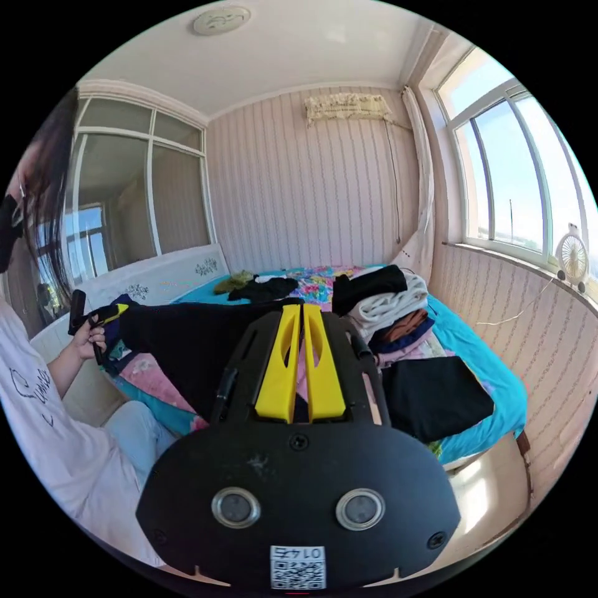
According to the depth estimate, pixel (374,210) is 1.75 meters from the camera.
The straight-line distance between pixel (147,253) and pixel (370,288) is 1.99 meters.
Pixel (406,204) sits 1.60 meters from the camera.
